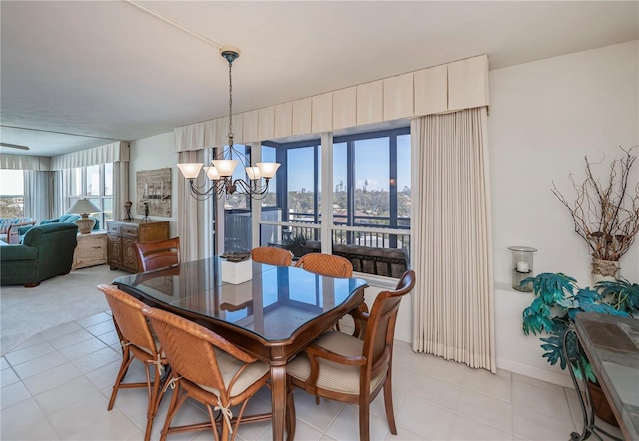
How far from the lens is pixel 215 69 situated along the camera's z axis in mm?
2561

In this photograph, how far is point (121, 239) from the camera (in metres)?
5.34

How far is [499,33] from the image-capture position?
200 cm

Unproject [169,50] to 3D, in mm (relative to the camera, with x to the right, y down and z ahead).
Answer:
(-1148, -1301, 2230)

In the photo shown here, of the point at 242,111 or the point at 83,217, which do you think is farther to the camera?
the point at 83,217

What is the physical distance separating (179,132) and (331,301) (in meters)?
4.14

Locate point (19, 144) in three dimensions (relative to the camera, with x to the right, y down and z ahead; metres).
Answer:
(-6.62, -1.69, 6.45)

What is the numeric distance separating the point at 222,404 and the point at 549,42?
3117 millimetres

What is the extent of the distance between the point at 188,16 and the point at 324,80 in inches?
52.4

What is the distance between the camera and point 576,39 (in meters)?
2.06

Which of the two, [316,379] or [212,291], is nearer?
[316,379]

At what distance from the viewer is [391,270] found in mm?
3107

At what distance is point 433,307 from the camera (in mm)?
2648

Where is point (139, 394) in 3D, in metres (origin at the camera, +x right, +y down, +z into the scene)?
(-1.30, 1.26, 2.11)

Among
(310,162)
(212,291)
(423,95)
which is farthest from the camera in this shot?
(310,162)

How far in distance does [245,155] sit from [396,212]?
245 cm

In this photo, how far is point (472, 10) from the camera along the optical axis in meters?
1.76

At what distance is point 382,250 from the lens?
316 cm

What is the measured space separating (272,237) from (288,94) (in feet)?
6.07

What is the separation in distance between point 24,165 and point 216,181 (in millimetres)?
8948

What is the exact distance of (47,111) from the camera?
387 centimetres

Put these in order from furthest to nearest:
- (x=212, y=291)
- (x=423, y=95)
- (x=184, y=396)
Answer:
(x=423, y=95) → (x=212, y=291) → (x=184, y=396)

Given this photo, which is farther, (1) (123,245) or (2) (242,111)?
(1) (123,245)
